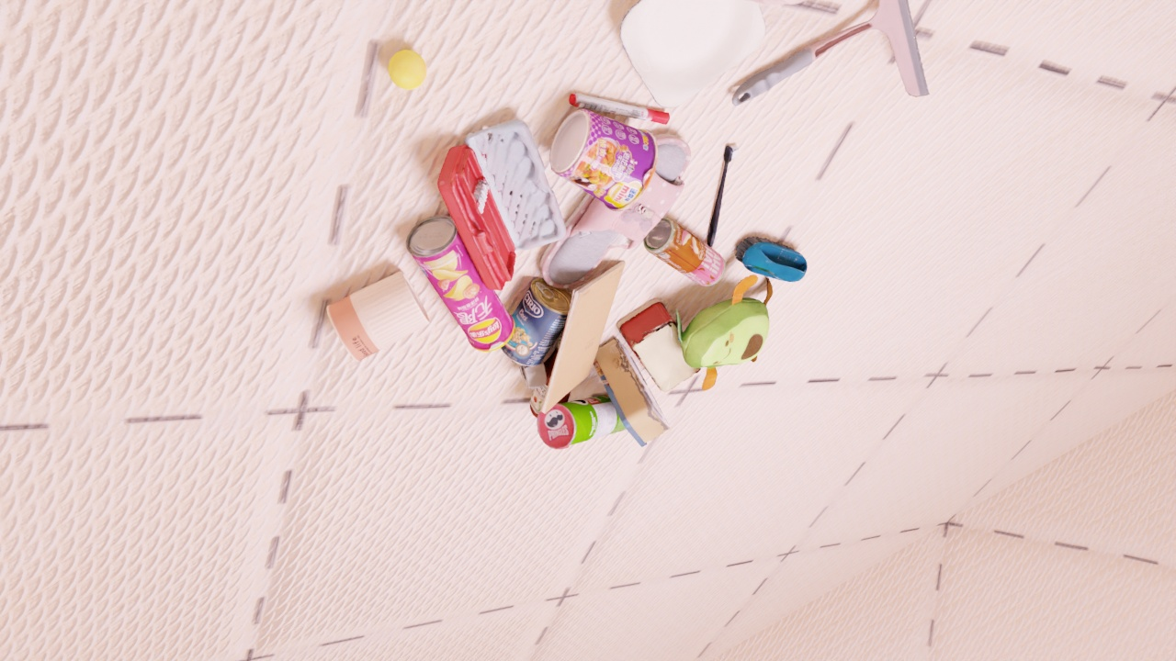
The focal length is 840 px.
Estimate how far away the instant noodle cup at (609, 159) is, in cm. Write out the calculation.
Edges: (554, 136), (652, 174)
Real span ≈ 13.0 cm
Apparent span = sqrt((652 - 554)^2 + (174 - 136)^2) = 105 px
Distance = focal length * real span / apparent span = 840 * 13.0 / 105 = 104.0 cm
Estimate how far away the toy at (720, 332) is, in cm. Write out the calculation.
Edges: (683, 357), (772, 289)
Real span ≈ 18.1 cm
Apparent span = sqrt((772 - 683)^2 + (357 - 289)^2) = 112 px
Distance = focal length * real span / apparent span = 840 * 18.1 / 112 = 135.8 cm
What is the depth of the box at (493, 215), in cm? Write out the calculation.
Edges: (453, 146), (511, 279)
Real span ≈ 17.9 cm
Apparent span = sqrt((511 - 453)^2 + (279 - 146)^2) = 145 px
Distance = focal length * real span / apparent span = 840 * 17.9 / 145 = 103.7 cm
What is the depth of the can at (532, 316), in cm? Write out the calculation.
Edges: (556, 287), (517, 363)
Real span ≈ 12.4 cm
Apparent span = sqrt((556 - 517)^2 + (363 - 287)^2) = 85 px
Distance = focal length * real span / apparent span = 840 * 12.4 / 85 = 122.5 cm
